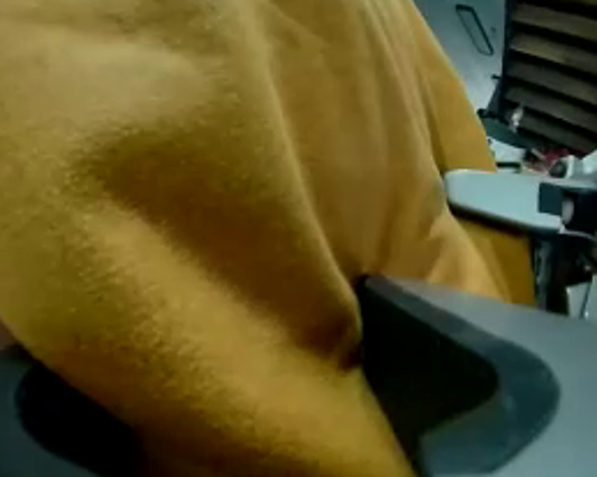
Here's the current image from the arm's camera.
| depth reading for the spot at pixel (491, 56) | 4.03 meters |
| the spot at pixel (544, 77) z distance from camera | 2.49 meters |
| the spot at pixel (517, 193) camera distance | 0.19 meters |
